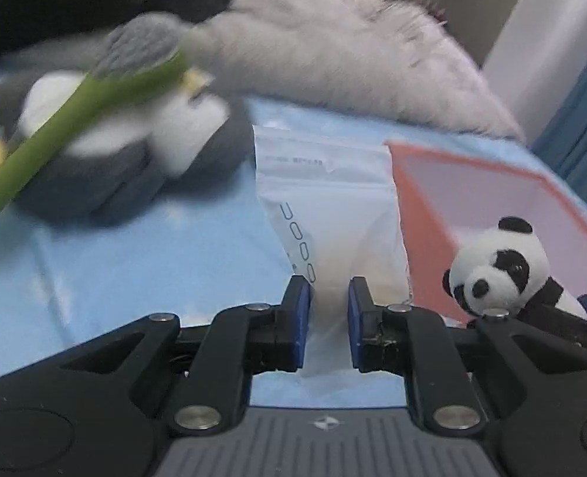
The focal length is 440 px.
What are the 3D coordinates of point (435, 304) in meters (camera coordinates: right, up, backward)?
(0.127, -0.062, -0.384)

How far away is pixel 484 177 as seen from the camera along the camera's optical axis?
565 mm

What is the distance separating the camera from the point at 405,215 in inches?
17.20

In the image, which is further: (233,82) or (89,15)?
(233,82)

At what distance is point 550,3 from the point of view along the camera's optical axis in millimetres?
1616

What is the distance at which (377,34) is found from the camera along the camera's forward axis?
98.4cm

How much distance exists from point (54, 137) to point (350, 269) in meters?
0.297

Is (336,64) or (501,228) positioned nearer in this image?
(501,228)

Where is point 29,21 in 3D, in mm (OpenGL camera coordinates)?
(-367, 277, -464)

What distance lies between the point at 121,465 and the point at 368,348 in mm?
66

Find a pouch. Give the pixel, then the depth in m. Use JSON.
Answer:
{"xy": [336, 216], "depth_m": 0.176}

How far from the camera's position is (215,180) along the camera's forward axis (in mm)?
472

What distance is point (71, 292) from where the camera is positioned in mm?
329

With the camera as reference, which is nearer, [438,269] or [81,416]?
[81,416]

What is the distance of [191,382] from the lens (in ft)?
0.244

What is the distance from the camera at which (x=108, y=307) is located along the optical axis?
1.126ft

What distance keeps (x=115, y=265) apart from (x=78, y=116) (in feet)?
0.452

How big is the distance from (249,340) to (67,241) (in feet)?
1.107
